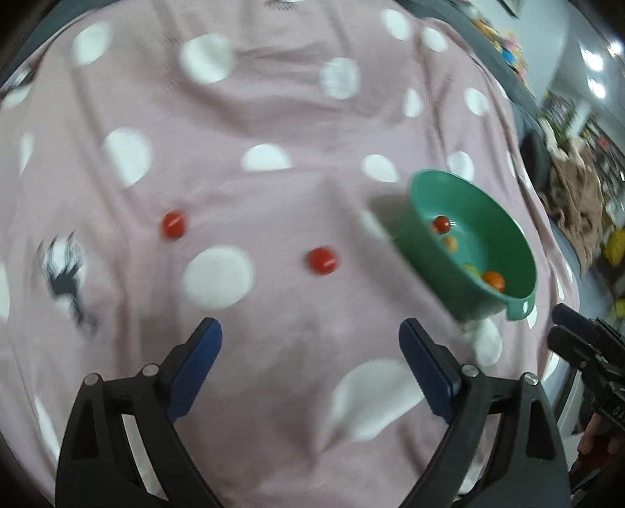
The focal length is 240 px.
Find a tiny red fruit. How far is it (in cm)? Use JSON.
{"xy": [322, 258], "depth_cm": 23.3}
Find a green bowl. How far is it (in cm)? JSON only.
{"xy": [491, 242], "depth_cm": 29.6}
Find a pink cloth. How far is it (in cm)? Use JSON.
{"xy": [268, 120], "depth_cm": 29.6}
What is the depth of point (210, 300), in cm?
20.6
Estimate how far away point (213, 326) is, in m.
0.102
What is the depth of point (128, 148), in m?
0.197
